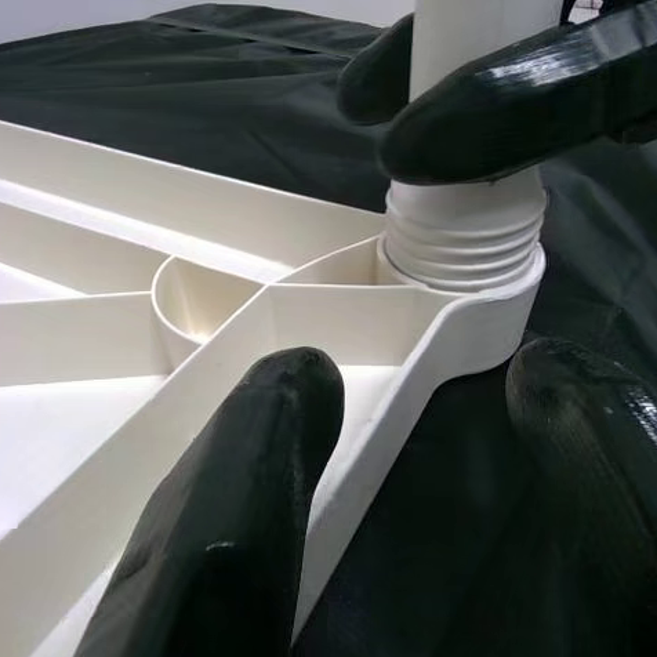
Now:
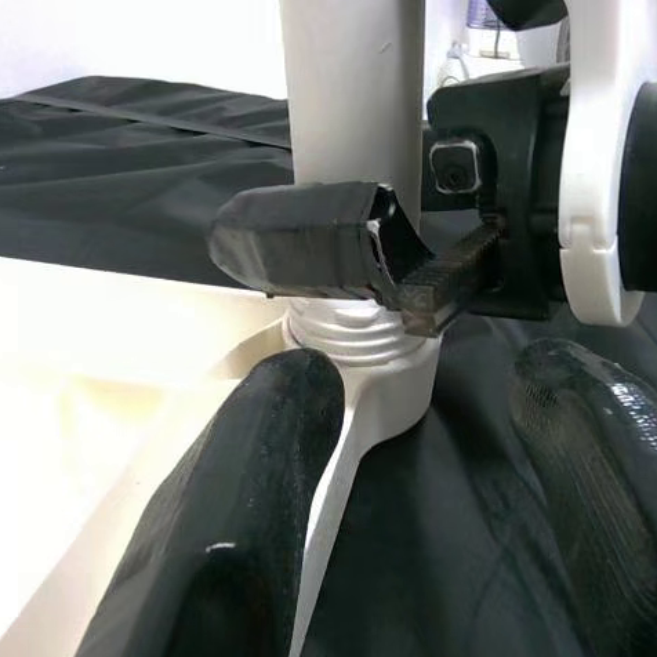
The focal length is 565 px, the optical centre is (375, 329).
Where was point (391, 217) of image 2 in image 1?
moved
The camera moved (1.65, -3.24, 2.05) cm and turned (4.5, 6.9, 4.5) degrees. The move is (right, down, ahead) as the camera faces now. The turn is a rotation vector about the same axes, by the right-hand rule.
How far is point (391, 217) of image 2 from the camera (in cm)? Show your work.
Match in image 1: it moved, so can't triangulate
Depth ≈ 11.3 cm
